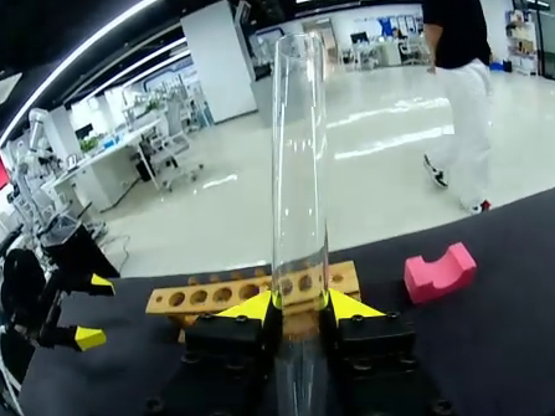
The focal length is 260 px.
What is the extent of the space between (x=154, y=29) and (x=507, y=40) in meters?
7.217

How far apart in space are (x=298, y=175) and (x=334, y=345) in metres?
0.066

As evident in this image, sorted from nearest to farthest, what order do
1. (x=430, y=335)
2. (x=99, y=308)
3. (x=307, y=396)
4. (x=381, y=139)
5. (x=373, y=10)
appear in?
(x=307, y=396)
(x=430, y=335)
(x=99, y=308)
(x=381, y=139)
(x=373, y=10)

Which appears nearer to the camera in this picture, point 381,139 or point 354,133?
point 381,139

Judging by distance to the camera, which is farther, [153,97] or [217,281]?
[153,97]

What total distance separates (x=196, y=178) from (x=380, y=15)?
587.1 cm

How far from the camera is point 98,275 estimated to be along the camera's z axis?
5.441 feet

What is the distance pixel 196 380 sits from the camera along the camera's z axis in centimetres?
6.6

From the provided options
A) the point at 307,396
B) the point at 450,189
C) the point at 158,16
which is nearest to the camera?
the point at 307,396

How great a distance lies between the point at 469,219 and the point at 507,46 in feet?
19.836

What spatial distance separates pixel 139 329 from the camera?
34.9 centimetres

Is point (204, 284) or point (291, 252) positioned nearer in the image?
point (291, 252)

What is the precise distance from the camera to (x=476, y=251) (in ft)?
0.913

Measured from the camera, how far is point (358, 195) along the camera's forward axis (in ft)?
5.939

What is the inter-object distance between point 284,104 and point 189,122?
18.094 ft

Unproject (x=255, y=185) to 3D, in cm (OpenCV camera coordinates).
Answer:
(-20.6, -20.4, 240.4)

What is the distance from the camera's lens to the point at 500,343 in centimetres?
17.2

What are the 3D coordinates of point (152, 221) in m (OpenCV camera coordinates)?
(-1.274, 0.146, 2.447)

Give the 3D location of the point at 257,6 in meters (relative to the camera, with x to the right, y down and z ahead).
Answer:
(-0.568, -4.280, 4.410)

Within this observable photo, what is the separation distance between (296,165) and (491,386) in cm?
27.6

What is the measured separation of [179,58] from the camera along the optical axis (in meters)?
5.192

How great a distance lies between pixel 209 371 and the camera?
0.071 metres

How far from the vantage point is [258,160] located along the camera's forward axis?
9.425 ft
